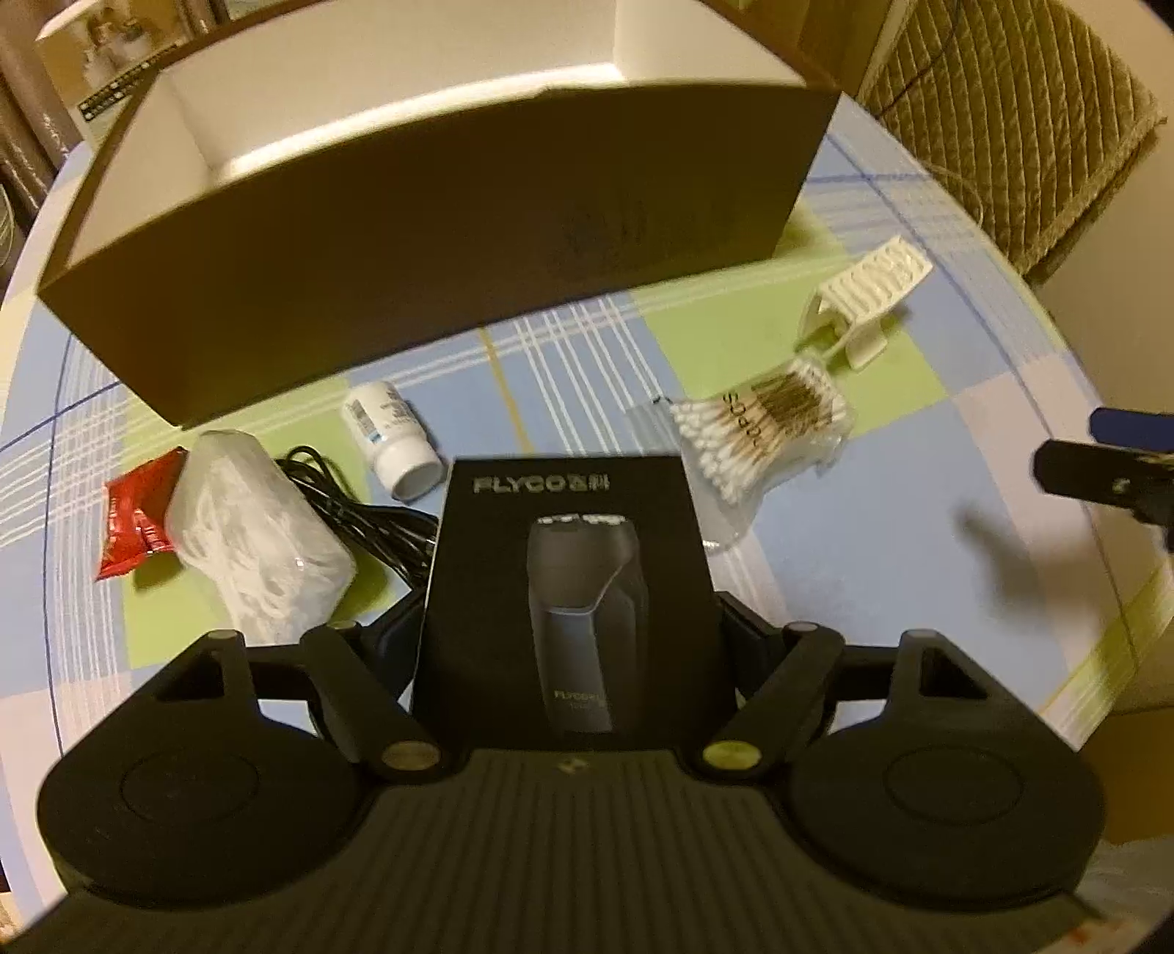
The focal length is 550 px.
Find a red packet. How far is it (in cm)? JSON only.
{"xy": [136, 525], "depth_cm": 18.6}
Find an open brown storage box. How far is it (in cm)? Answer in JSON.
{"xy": [456, 243], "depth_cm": 20.4}
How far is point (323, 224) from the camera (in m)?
0.169
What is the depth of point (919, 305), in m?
0.277
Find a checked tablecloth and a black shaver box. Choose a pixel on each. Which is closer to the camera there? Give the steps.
Checked tablecloth: at (916, 587), depth ≈ 21.0 cm
Black shaver box: at (569, 587), depth ≈ 14.3 cm
Depths: 14.3 < 21.0
Closer to the camera: black shaver box
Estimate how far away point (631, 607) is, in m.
0.139
